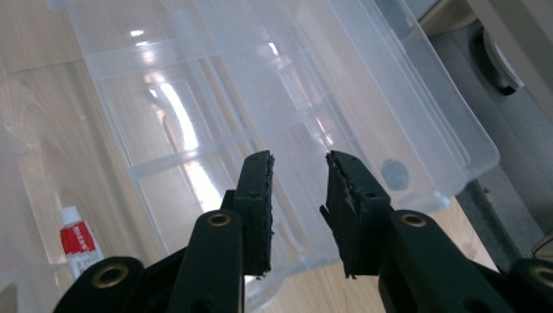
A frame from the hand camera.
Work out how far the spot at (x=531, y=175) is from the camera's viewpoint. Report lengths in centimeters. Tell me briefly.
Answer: Seen from the camera, the spot at (x=531, y=175) lies at a depth of 140.9 cm.
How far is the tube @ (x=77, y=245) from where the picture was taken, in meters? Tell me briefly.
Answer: From the lens, the tube @ (x=77, y=245) is about 0.258 m away.
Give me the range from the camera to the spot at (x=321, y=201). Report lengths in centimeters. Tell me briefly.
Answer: The z-distance from the camera to the spot at (x=321, y=201) is 36.2 cm.
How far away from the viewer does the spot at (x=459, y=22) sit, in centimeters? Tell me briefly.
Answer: The distance from the camera to the spot at (x=459, y=22) is 157.4 cm.
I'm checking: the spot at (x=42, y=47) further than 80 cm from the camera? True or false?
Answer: False
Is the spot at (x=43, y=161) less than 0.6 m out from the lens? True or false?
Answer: True
